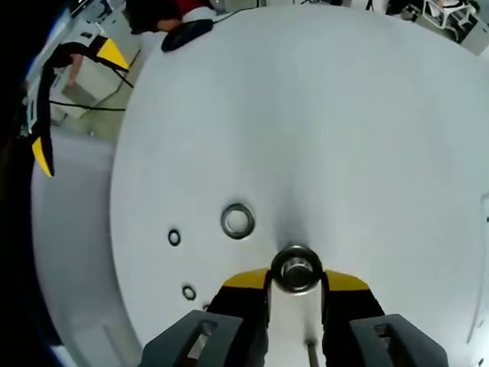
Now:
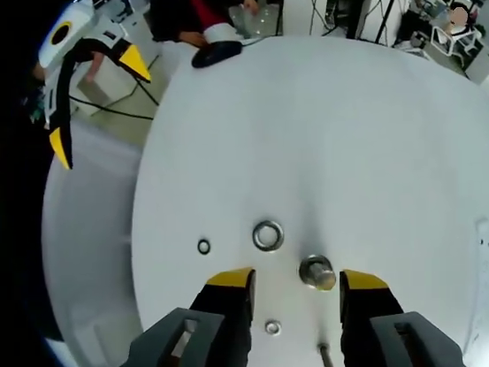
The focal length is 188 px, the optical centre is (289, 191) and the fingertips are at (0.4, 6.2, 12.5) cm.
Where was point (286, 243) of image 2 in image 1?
[258, 228]
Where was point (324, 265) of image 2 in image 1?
[302, 260]
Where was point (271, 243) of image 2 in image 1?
[241, 228]
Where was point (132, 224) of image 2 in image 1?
[110, 219]
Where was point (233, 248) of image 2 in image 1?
[203, 236]
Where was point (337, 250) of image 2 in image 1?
[322, 237]
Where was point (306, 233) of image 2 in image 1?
[285, 219]
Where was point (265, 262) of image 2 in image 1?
[236, 251]
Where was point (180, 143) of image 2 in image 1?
[150, 131]
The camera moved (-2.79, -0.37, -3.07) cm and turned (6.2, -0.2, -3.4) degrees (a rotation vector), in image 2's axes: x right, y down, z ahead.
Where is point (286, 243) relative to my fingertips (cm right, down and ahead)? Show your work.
Same point in image 1: (258, 228)
Lens distortion: small
Corrected for the turn = (258, 228) rotated by (-6.2, 0.2, 3.4) degrees = (255, 248)
Parallax in x = 255 - 286 = -31 px
Pixels from centre = 255 - 289 = -34 px
Depth = (focal length · move right - pixels from centre · move ahead) / parallax = (188 · (-2.79) - (-34) · (-3.07)) / (-31) = (-524.52 - 104.38) / (-31) = -628.9 / (-31) = 20.3 cm
Right of the camera ≈ -0.3 cm
Down from the camera ≈ 5.8 cm
Offset = (right, down, depth) - fingertips = (-0.3, 5.8, 20.3) - (0.4, 6.2, 12.5) = (-0.7, -0.4, 7.8) cm
Between the fingers? no
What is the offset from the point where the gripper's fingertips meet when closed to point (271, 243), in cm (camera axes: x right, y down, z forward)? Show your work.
Same point in image 1: (241, 228)
Lens distortion: small
Corrected for the turn = (241, 228) rotated by (-6.2, 0.2, 3.4) degrees = (238, 247)
Parallax in x = 238 - 271 = -33 px
Pixels from centre = 238 - 289 = -51 px
Depth = (focal length · move right - pixels from centre · move ahead) / parallax = (188 · (-2.79) - (-51) · (-3.07)) / (-33) = (-524.52 - 156.57) / (-33) = -681.09 / (-33) = 20.6 cm
Right of the camera ≈ -2.0 cm
Down from the camera ≈ 5.9 cm
Offset = (right, down, depth) - fingertips = (-2.0, 5.9, 20.6) - (0.4, 6.2, 12.5) = (-2.4, -0.3, 8.1) cm
Between the fingers? no
